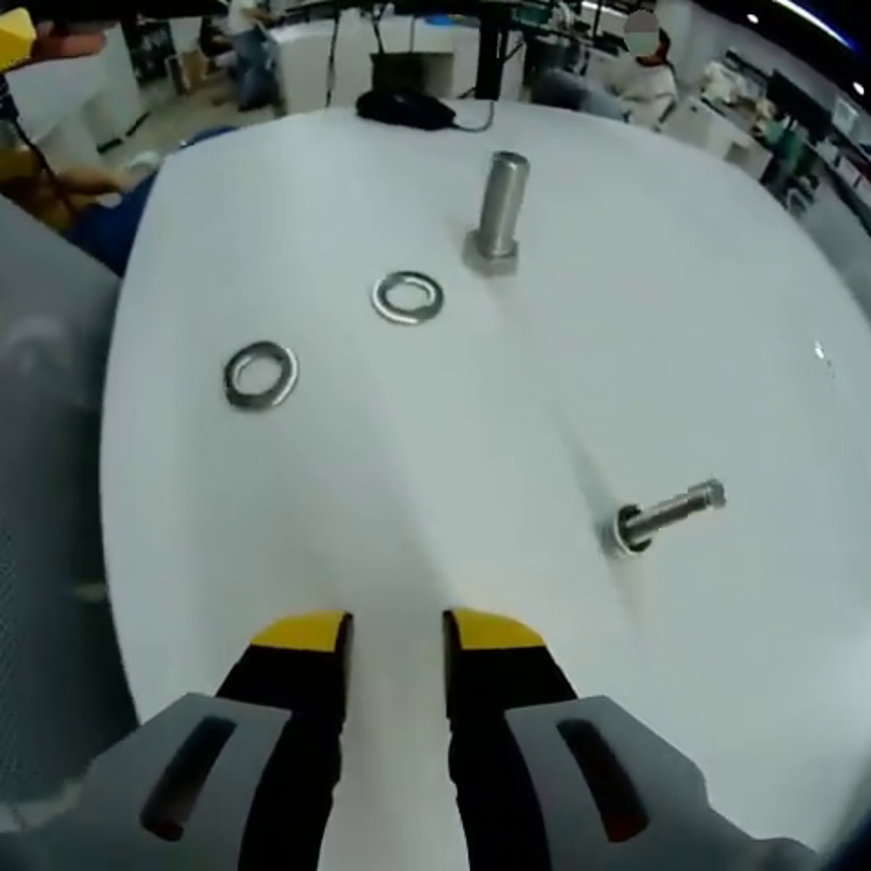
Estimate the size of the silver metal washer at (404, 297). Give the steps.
Physical span: about 3.6 cm
Edge pixels: (372, 297), (443, 297)
Apparent span = 443 - 372 = 71 px
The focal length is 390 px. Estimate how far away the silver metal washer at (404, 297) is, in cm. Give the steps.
Distance from the camera = focal length * physical span / apparent span = 390 * 3.6 / 71 = 19.8 cm
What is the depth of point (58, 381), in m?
0.170
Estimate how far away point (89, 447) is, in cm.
18.7
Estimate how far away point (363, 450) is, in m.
0.152
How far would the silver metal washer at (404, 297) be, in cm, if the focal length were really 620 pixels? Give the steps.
Distance from the camera = focal length * physical span / apparent span = 620 * 3.6 / 71 = 31.4 cm
